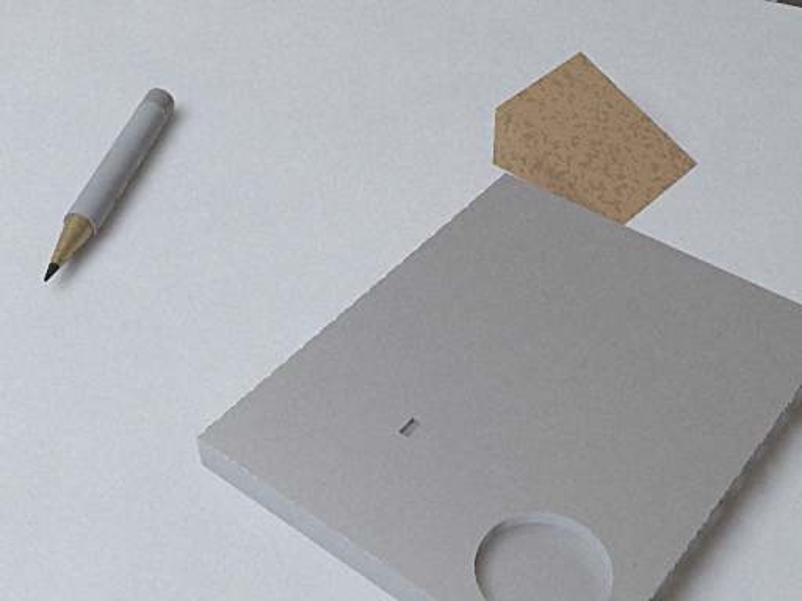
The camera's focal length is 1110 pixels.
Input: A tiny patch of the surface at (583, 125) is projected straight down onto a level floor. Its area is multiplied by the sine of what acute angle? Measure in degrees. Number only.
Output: 66
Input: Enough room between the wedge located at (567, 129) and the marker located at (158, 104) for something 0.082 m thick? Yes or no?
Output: Yes
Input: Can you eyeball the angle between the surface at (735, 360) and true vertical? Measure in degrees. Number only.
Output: 90
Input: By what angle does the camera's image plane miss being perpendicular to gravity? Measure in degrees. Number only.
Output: 46
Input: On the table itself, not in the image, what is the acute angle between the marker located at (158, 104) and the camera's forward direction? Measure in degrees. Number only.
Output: 13
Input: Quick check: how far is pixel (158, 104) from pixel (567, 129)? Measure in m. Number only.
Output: 0.219
